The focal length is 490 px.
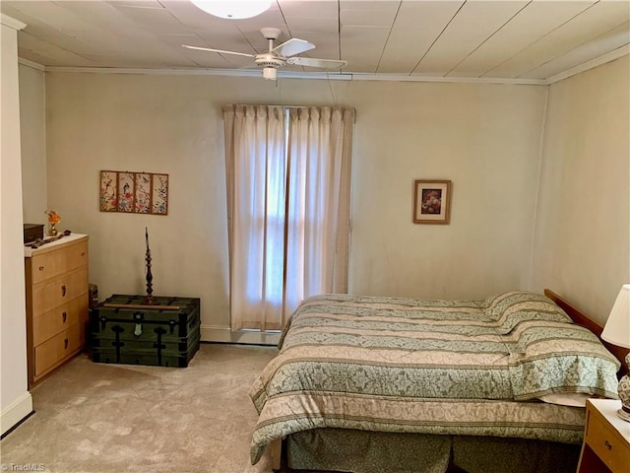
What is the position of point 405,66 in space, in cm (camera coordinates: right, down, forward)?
(72, -135, 387)

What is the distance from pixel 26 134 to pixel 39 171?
1.19 feet

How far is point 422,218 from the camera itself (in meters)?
4.40

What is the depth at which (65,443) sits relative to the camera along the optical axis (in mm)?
2920

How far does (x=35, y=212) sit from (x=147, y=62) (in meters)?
1.68

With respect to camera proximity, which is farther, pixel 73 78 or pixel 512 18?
pixel 73 78

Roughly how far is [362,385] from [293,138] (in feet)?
7.76

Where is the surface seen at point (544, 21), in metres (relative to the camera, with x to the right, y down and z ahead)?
(1.20, -1.12, 2.54)

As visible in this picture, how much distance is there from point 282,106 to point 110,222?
1912 mm

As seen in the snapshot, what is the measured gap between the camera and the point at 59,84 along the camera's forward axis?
173 inches

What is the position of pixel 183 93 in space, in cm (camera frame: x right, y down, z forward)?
(-118, -129, 438)

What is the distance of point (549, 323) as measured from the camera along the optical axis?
2.95m

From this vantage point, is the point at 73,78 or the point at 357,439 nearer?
the point at 357,439

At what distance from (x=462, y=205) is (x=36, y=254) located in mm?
3452

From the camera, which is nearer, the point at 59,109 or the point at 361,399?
the point at 361,399

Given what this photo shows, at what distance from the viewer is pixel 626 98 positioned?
2967 mm

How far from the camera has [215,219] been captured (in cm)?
449

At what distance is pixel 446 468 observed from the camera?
2.65 metres

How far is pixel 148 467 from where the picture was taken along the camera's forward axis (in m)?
2.71

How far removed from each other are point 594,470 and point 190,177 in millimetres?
3658

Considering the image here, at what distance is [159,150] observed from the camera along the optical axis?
4438mm
